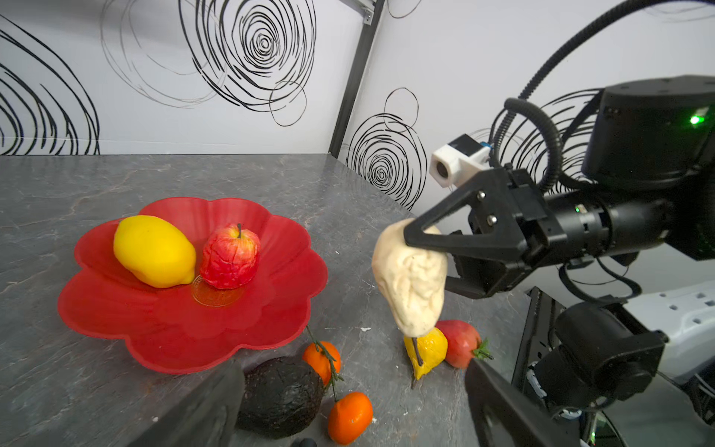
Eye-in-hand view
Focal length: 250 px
If this photo were turned upside down, would the avocado at (x=280, y=397) show up to the left or right of the cream fruit at (x=410, y=286)? Format: JSON
Answer:
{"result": "right"}
To swap the cream fruit at (x=410, y=286) and the avocado at (x=280, y=397), which way should someone at the camera slide the cream fruit at (x=410, y=286), right or left? Format: JSON
Answer:
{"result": "left"}
